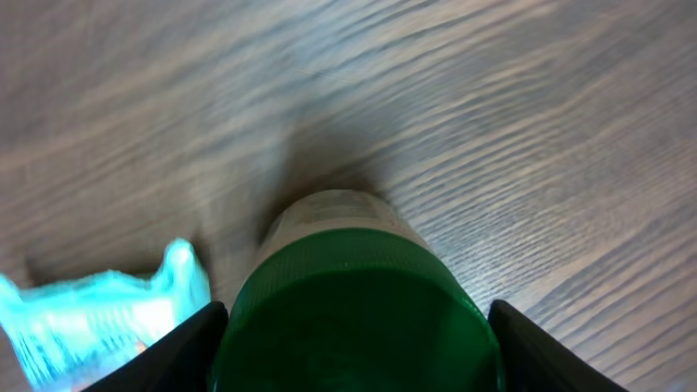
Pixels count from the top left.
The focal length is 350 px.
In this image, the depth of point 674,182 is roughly 16 cm.
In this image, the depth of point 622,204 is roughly 16 cm.
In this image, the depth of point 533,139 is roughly 15 cm.
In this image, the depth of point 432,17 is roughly 14 cm.
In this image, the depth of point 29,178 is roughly 14 cm.
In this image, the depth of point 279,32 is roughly 14 cm.
